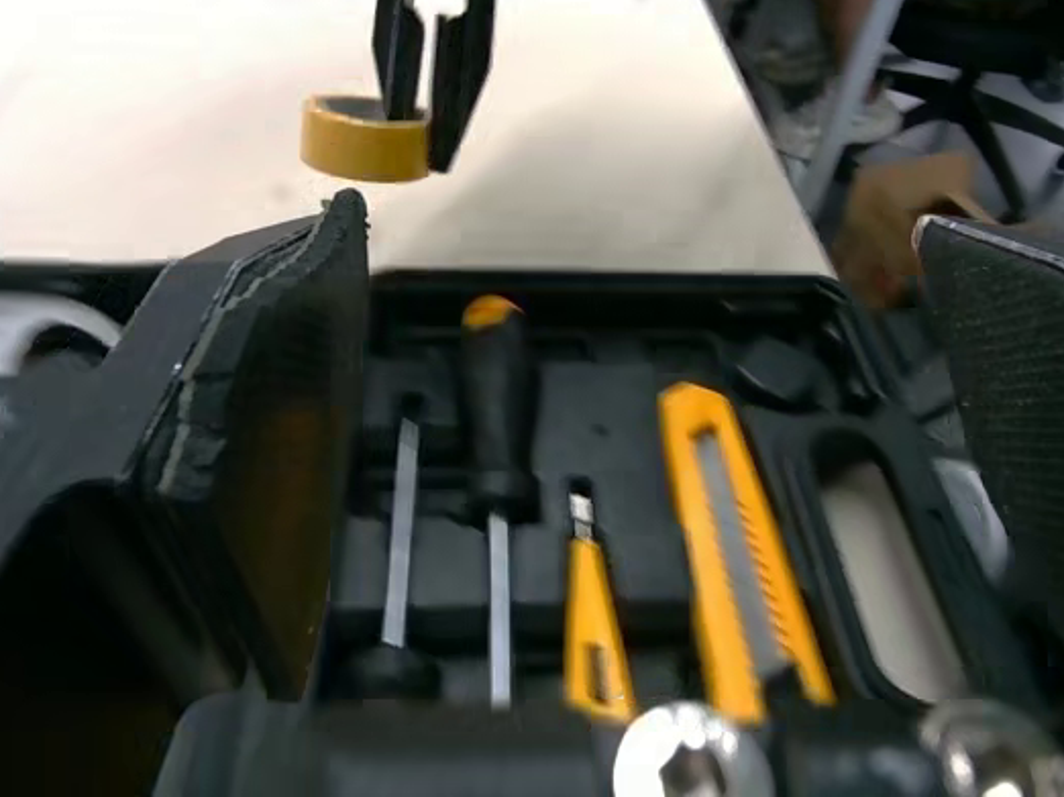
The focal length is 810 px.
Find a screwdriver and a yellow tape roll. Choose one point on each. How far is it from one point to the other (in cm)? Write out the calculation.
Screwdriver: pixel (498, 369), depth ≈ 27.2 cm
Yellow tape roll: pixel (339, 153), depth ≈ 26.1 cm
Offset across the image ≈ 8.7 cm
Depth offset = 27.2 - 26.1 = 1.1 cm
Distance = √(offset across the image² + depth offset²) = √(8.7² + 1.1²) = 8.8 cm
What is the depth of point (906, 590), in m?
0.240
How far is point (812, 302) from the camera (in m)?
0.322
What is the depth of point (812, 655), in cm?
21.7
